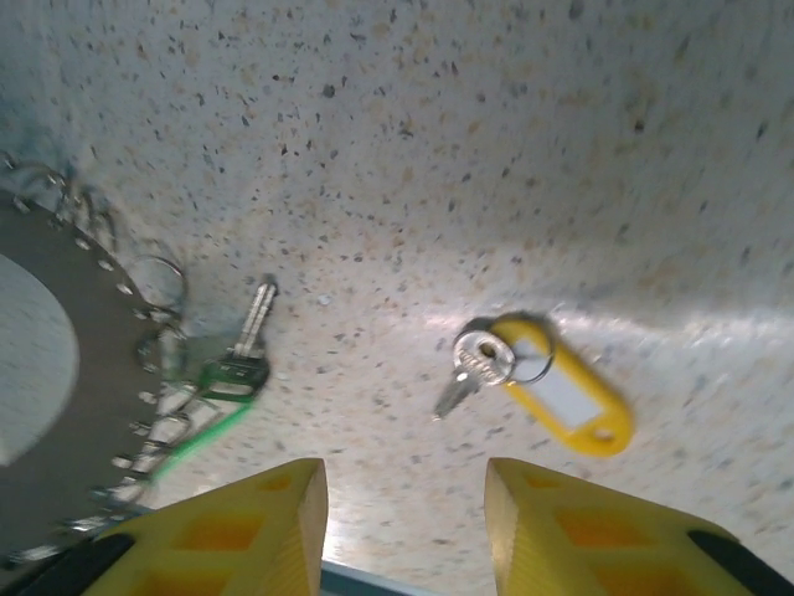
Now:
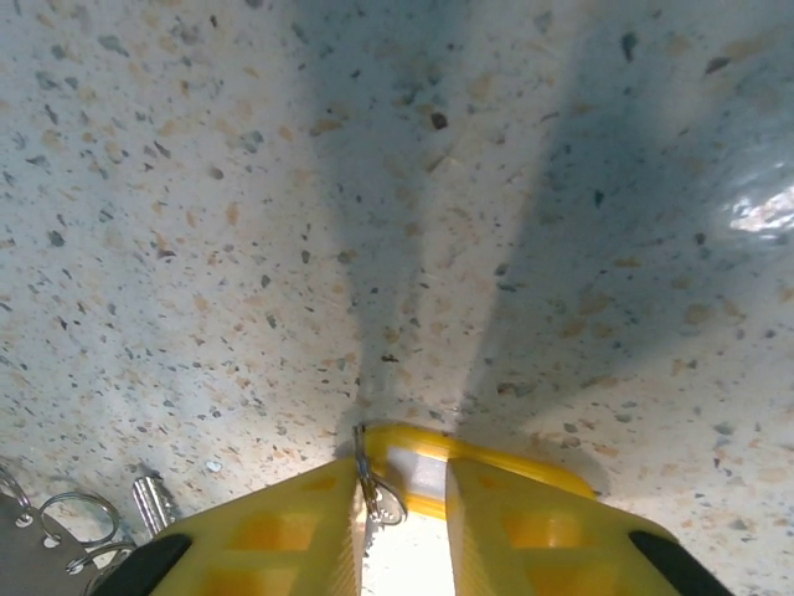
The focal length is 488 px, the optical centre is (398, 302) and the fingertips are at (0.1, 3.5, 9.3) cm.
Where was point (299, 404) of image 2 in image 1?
[430, 272]
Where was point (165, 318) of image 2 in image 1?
[371, 175]
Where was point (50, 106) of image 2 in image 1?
[396, 11]
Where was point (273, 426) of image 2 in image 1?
[398, 282]
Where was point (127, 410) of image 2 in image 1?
[284, 232]
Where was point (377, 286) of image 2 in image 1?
[540, 209]
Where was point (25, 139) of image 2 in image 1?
[360, 21]
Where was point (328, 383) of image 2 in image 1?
[462, 263]
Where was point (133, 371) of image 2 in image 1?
[314, 205]
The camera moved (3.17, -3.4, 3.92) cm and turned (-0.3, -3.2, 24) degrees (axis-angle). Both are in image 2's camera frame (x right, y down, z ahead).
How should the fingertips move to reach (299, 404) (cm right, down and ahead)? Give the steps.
Match in image 1: (430, 272)
Lens distortion: small
Without the rotation = (430, 272) rotated by (0.3, 3.2, -24) degrees = (441, 253)
Disparity in y = 253 − 404 = -151 px
Pixels from centre = 253 − 302 = -49 px
Depth = (focal length × move down − pixels from centre × move ahead) ÷ disparity = (488 × (-3.4) − (-49) × 3.92) ÷ (-151) = (-1659.2 − (-192.08)) ÷ (-151) = -1467.12 ÷ (-151) = 9.7 cm
Right of the camera = (x − centre x) × depth ÷ focal length = (299 − 398) × 9.7 ÷ 488 = -2.0 cm
Down from the camera = (y − centre y) × depth ÷ focal length = (404 − 302) × 9.7 ÷ 488 = 2.0 cm
Offset = (right, down, depth) − fingertips = (-2.0, 2.0, 9.7) − (0.1, 3.5, 9.3) = (-2.1, -1.5, 0.4) cm
If I closed now, would that point be between the fingertips? maybe
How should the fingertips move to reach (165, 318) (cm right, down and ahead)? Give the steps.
Match in image 1: (371, 175)
Lens distortion: small
Without the rotation = (371, 175) rotated by (0.3, 3.2, -24) degrees = (348, 189)
Disparity in x = 348 − 165 = 183 px
Pixels from centre = 348 − 398 = -50 px
Depth = (focal length × move right − pixels from centre × move ahead) ÷ disparity = (488 × 3.17 − (-50) × 3.92) ÷ 183 = (1546.96 − (-196)) ÷ 183 = 1742.96 ÷ 183 = 9.5 cm
Right of the camera = (x − centre x) × depth ÷ focal length = (165 − 398) × 9.5 ÷ 488 = -4.5 cm
Down from the camera = (y − centre y) × depth ÷ focal length = (318 − 302) × 9.5 ÷ 488 = 0.3 cm
Offset = (right, down, depth) − fingertips = (-4.5, 0.3, 9.5) − (0.1, 3.5, 9.3) = (-4.6, -3.2, 0.2) cm
If I closed now, would that point be between the fingertips? no
